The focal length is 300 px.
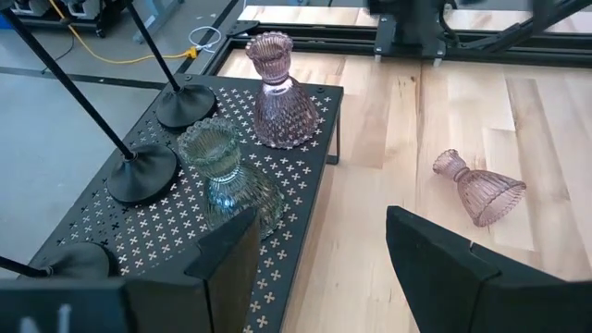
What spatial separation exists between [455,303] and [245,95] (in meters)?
0.311

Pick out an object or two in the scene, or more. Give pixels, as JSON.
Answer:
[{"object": "pink glass holder", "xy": [278, 89]}, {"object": "green glass holder", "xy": [224, 173]}]

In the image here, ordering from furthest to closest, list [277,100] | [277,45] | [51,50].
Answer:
1. [51,50]
2. [277,100]
3. [277,45]

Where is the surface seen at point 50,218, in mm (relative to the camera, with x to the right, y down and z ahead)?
(-1234, 247, 1473)

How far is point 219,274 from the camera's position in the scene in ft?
0.209

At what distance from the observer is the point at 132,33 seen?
2.425m

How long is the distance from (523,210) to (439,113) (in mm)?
184

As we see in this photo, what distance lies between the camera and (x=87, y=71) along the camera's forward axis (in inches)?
85.56

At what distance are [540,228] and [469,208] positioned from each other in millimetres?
94

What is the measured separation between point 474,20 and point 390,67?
0.226m

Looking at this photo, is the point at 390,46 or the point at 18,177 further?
the point at 18,177

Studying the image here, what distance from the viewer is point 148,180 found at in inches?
10.52

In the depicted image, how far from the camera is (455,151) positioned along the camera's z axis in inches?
15.75

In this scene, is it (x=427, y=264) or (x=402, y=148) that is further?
(x=402, y=148)

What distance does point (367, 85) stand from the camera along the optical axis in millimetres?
529

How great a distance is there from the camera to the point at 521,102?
1.544 feet

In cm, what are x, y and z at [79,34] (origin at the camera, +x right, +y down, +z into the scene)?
(-182.8, -112.1, 246.7)

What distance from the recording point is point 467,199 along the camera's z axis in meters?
0.342
